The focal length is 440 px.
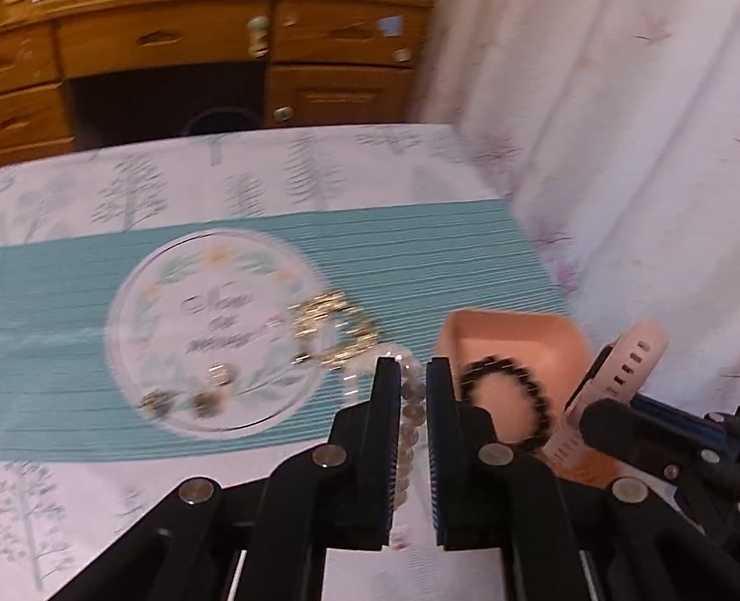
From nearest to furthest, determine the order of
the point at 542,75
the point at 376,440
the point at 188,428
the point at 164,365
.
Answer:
the point at 376,440
the point at 188,428
the point at 164,365
the point at 542,75

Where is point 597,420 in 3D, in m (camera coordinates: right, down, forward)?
(0.074, 0.042, 0.128)

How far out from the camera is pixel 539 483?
0.068 metres

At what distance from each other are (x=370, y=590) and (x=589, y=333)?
433 millimetres

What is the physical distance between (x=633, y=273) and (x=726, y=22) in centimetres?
30.5

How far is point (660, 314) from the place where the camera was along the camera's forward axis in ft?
1.393

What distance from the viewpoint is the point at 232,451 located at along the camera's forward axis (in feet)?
0.989

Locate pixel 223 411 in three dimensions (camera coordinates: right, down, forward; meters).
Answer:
(-0.114, 0.087, 0.318)

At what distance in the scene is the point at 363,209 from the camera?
1.507 feet

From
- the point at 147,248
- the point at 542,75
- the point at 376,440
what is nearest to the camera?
the point at 376,440

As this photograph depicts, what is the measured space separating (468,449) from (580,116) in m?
0.552

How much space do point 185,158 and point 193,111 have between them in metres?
0.521

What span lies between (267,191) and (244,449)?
273 mm

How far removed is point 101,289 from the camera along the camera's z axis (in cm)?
35.4

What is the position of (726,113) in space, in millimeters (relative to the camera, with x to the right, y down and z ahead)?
(332, -166, 277)

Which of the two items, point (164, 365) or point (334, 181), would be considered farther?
point (334, 181)

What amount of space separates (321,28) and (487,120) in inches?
16.25

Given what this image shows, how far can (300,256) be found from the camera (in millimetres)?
412

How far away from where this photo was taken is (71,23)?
606 mm

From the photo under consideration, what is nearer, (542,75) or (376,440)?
(376,440)

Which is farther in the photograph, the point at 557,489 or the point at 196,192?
the point at 196,192

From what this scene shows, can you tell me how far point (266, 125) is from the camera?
0.954 metres

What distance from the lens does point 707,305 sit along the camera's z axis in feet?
1.213
